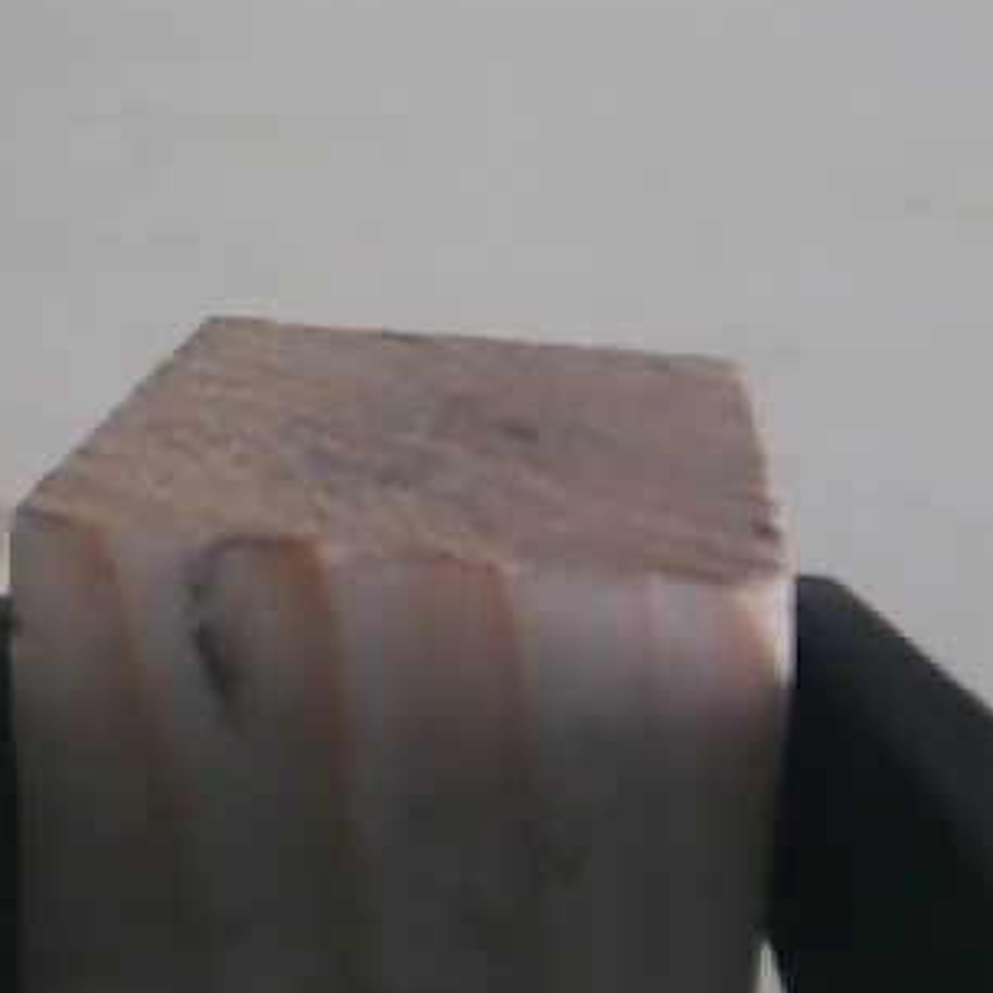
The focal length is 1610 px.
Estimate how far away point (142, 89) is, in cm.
30.6
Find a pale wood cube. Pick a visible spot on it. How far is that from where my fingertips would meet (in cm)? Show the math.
Where the fingertips would meet: pixel (398, 712), depth ≈ 12.0 cm
Pale wood cube: pixel (400, 625), depth ≈ 10.2 cm
Forward = object depth − fingertip depth = 10.2 − 12.0 = -1.8 cm
Right of the fingertips ≈ 0.0 cm
Down from the fingertips ≈ -1.1 cm
Total distance = √(forward² + right² + down²) = √((-1.8)² + 0.0² + (-1.1)²) = 2.1 cm
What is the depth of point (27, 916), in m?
0.113
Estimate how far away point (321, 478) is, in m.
0.114
